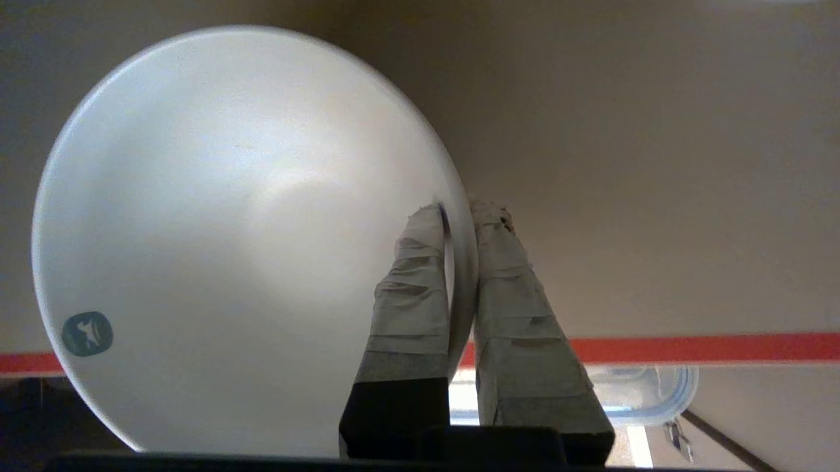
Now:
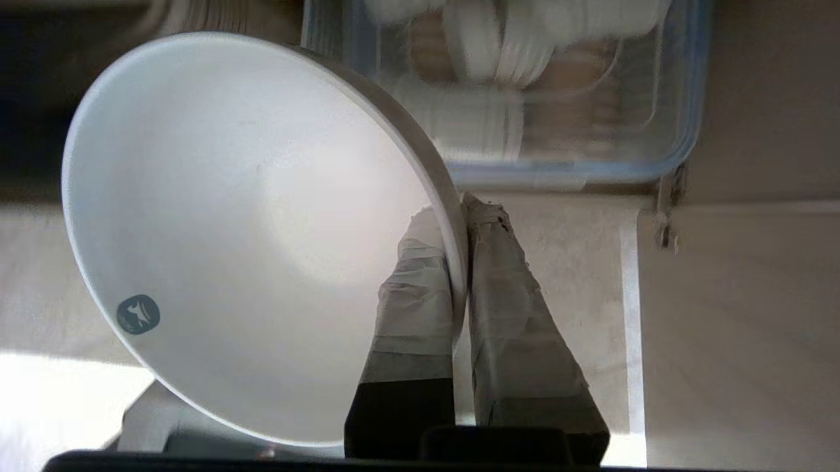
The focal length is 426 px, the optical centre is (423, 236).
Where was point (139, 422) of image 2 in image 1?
out of view
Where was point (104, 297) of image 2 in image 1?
moved
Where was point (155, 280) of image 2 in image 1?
moved
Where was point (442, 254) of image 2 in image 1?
moved
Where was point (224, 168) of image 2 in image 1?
moved
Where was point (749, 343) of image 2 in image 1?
out of view
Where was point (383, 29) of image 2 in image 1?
hidden
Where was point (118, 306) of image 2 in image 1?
moved
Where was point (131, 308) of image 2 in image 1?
moved
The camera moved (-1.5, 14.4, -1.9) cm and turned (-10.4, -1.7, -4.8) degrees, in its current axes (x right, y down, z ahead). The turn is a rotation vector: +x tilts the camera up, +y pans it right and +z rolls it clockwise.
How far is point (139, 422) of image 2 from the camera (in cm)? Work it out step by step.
Same point in image 1: out of view, so can't triangulate
Estimated depth ~ 53.2 cm
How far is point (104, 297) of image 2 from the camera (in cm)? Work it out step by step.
Same point in image 1: it moved, so can't triangulate
Estimated depth ~ 12.8 cm
